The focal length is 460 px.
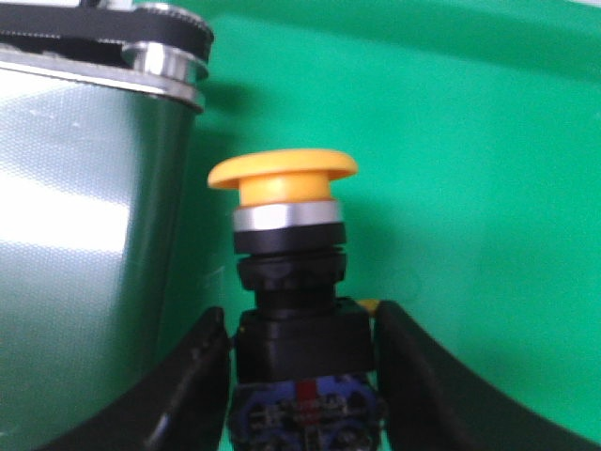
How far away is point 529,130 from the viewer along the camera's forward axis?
0.770 feet

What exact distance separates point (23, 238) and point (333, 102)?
0.465 feet

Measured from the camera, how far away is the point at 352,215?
0.22 meters

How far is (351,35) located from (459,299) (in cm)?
13.7

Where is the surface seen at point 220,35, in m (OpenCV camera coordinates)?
(-0.035, -0.082, 0.212)

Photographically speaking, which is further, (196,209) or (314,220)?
(196,209)

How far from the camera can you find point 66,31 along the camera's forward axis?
0.14 m

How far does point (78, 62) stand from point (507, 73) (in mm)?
198

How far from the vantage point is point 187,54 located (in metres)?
0.15

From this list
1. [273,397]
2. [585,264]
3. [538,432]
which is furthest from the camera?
[585,264]

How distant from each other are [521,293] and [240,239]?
175 millimetres

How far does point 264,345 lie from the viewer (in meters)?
0.10

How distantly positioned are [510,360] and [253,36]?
19.7 cm

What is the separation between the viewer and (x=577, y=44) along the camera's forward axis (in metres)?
0.22

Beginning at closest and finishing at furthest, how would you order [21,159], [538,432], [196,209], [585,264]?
[538,432], [21,159], [196,209], [585,264]

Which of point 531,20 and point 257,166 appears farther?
point 531,20

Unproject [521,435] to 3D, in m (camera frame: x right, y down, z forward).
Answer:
(0.030, 0.029, 0.062)

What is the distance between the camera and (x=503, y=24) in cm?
21.1

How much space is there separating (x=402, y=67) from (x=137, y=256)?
157mm

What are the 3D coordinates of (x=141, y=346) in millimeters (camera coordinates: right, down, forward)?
(-48, 40, 143)

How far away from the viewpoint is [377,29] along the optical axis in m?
0.22

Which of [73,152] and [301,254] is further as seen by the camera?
[73,152]

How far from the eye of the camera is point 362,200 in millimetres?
220
